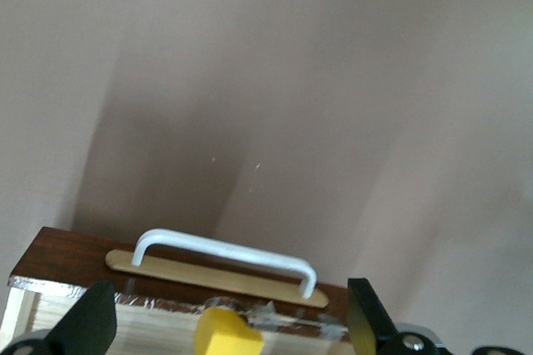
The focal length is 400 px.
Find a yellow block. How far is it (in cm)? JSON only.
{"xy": [228, 345], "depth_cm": 33.6}
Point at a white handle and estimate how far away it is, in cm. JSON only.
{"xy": [156, 237], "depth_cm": 31.8}
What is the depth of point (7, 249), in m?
0.439
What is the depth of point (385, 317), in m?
0.119
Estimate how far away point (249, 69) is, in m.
0.442
